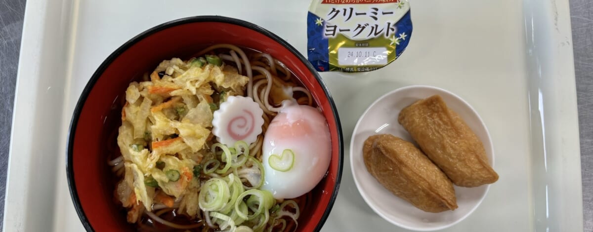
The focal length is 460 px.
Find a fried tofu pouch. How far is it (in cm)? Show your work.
Position in the image: (447, 141)
Endpoints: (412, 104), (488, 183)
Size in pixels = √((488 − 412)² + (183 − 104)²) = 110 px
Real size ≈ 7.3 cm
Depth = focal length × real size / size in pixels = 460 × 7.3 / 110 = 30.5 cm
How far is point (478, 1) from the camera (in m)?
0.342
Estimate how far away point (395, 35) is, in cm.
29.7
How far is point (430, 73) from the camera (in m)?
0.331
